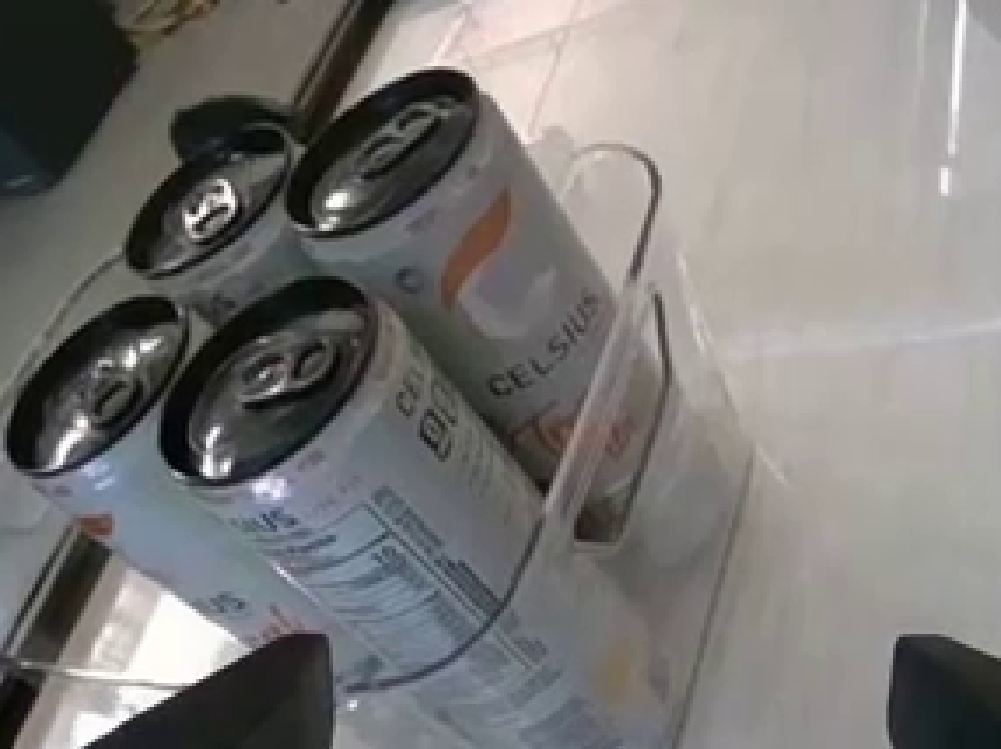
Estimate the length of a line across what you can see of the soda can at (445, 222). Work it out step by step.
Actual size ≈ 8.7 cm
Edges: (338, 116), (592, 367)
Apparent size = √((592 - 338)² + (367 - 116)²) = 357 px
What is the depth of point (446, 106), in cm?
25.9
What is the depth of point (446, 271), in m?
0.251
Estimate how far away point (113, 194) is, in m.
3.272
